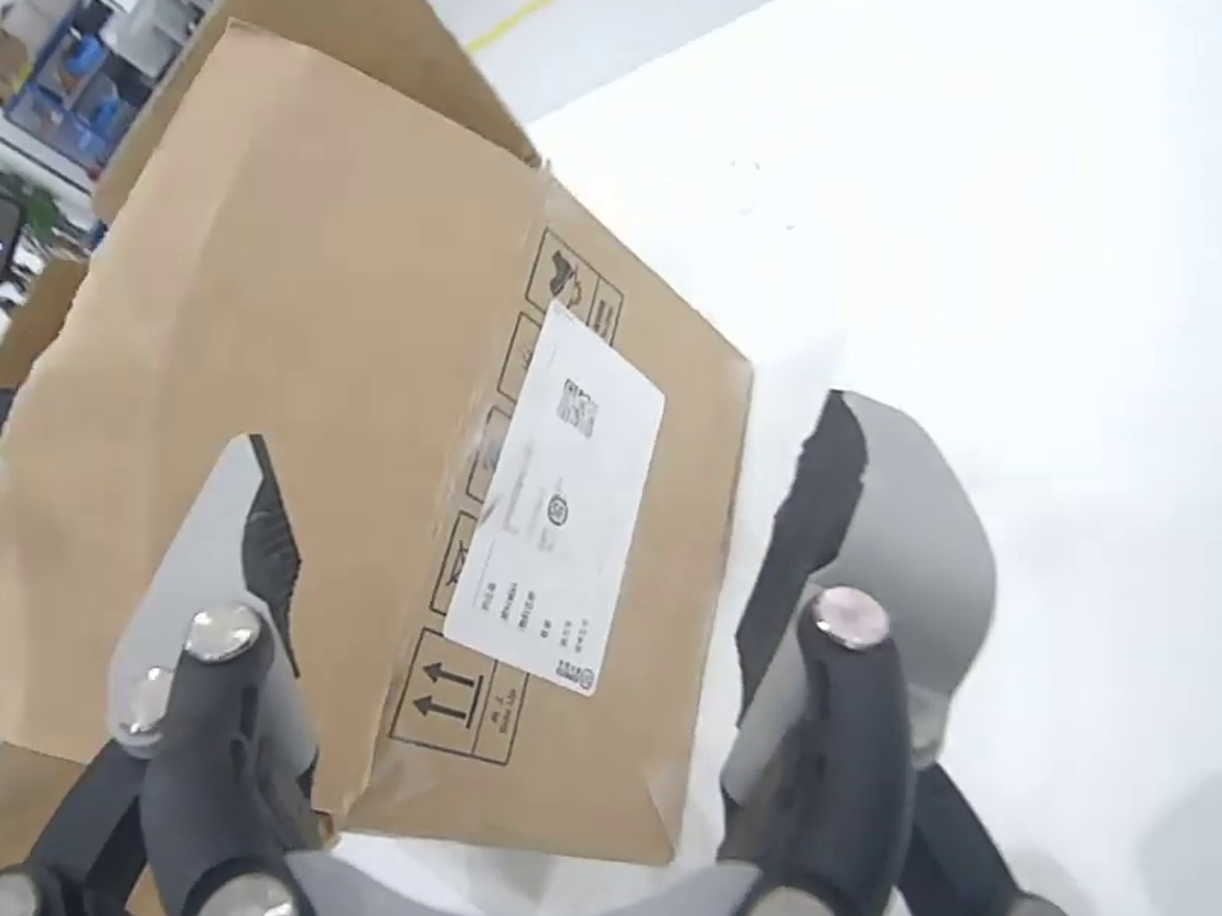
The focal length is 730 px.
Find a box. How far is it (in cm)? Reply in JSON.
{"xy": [340, 251], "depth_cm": 23.8}
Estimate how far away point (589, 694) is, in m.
0.273
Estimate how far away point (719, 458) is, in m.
0.341
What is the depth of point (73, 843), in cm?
7.3
